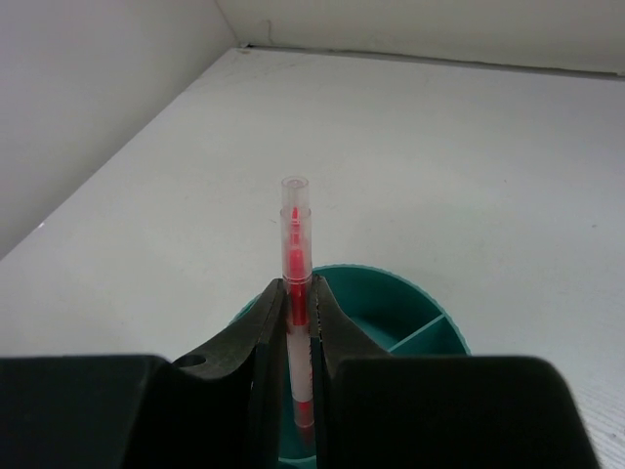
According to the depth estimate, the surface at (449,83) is 43.1 centimetres from the camera.
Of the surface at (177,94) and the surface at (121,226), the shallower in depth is the surface at (121,226).
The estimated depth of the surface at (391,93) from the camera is 46.1 centimetres.
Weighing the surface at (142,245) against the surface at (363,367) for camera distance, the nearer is the surface at (363,367).
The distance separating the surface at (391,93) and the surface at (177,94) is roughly 43.5 centimetres.
